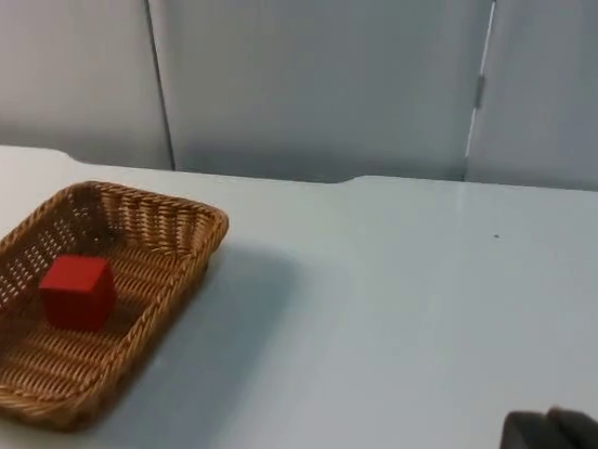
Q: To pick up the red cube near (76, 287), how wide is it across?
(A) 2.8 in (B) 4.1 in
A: (A)
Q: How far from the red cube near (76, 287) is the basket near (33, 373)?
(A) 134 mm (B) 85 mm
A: (B)
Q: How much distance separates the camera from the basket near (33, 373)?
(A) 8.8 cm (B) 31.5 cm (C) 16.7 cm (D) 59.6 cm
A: (D)
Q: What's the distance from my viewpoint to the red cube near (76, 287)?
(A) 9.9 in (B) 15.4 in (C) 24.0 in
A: (C)
